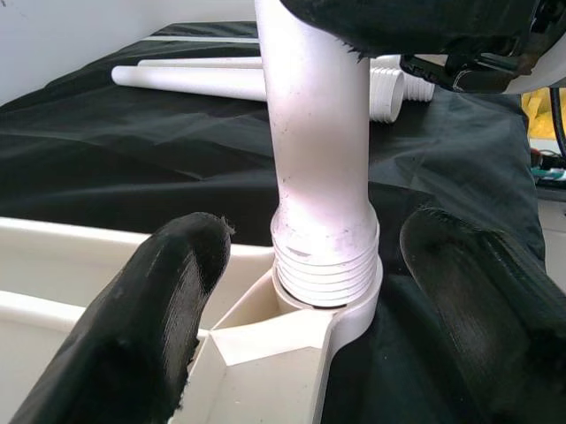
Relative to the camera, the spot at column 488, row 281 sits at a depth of 6.6 centimeters.
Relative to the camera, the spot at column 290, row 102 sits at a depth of 11.6 centimeters.
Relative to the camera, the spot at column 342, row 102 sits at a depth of 11.4 centimeters.
